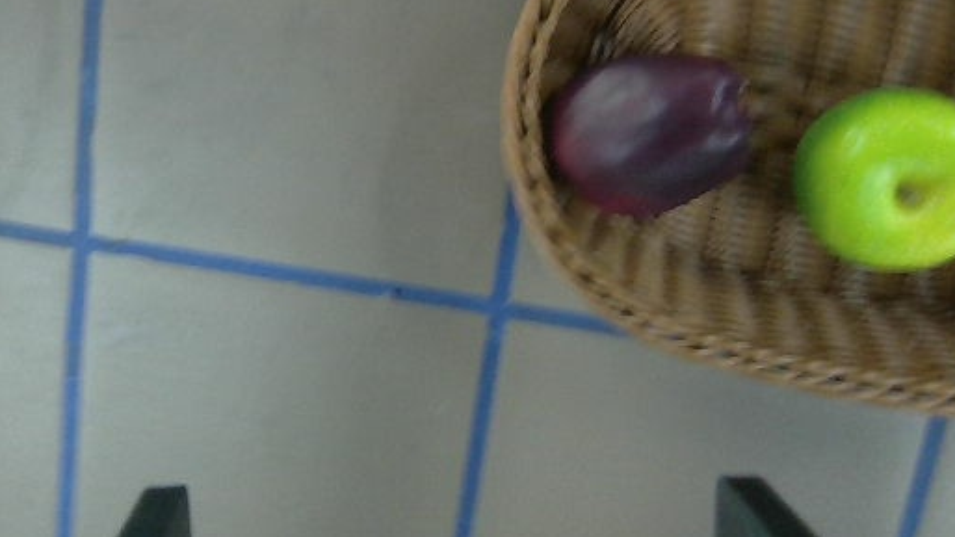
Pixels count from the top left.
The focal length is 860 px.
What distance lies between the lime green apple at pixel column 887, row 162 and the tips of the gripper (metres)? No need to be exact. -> 0.31 metres
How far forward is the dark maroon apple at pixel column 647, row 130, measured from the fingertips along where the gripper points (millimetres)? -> 229 millimetres
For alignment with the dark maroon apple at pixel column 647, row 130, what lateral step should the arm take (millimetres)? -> right 103 millimetres
